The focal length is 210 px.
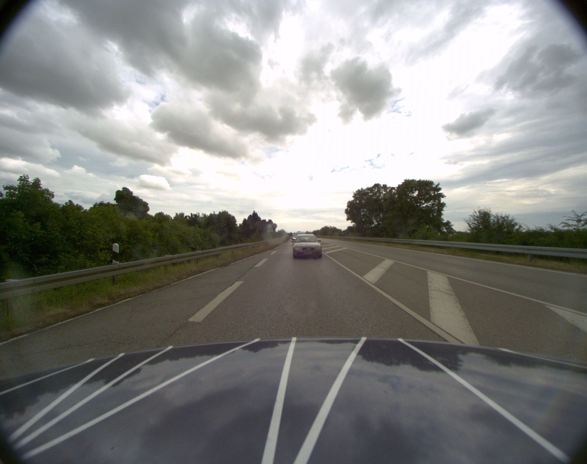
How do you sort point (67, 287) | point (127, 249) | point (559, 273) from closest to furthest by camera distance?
1. point (67, 287)
2. point (559, 273)
3. point (127, 249)

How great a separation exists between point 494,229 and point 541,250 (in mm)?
2508

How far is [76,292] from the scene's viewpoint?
5.28 m

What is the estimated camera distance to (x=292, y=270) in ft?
29.4

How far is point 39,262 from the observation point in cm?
1123

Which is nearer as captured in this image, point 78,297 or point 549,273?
point 78,297

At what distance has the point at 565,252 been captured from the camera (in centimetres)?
893

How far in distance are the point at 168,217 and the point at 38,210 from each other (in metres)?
52.9

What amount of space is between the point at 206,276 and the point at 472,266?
11267mm

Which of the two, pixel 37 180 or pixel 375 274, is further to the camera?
pixel 37 180

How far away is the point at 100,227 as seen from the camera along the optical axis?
544 inches

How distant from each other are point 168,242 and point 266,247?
10.5 metres

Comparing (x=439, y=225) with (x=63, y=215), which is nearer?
(x=63, y=215)

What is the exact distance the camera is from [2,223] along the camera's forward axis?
1182cm

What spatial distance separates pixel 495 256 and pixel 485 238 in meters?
1.10

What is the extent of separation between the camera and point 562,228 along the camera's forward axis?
9.90m

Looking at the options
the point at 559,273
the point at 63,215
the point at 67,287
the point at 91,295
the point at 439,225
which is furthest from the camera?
the point at 439,225

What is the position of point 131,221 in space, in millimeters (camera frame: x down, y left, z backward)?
(-1058, 13418, -16987)

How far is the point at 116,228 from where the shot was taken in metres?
16.2

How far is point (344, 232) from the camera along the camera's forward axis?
55542 millimetres

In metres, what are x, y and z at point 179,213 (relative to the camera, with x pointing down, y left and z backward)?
(-6.78, 38.64, -69.05)

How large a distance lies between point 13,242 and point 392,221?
106 feet

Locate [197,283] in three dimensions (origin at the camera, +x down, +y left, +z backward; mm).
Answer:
(1694, 3376, -7128)
